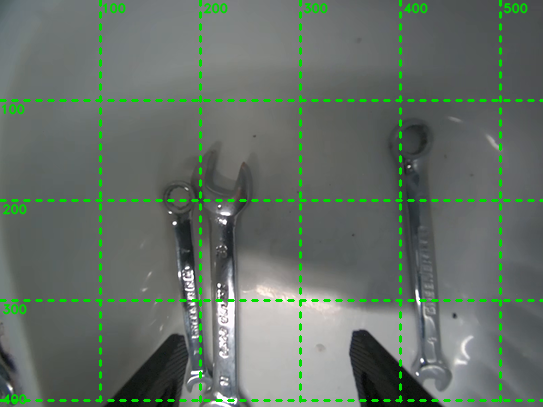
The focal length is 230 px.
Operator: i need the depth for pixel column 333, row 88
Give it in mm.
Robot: 91
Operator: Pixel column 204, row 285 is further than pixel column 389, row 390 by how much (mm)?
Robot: 50
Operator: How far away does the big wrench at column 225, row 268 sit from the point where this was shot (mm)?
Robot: 112
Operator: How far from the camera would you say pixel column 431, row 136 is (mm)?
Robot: 93
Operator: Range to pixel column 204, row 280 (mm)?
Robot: 117
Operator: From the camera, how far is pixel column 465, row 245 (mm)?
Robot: 101
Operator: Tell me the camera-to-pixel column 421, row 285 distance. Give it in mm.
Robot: 107
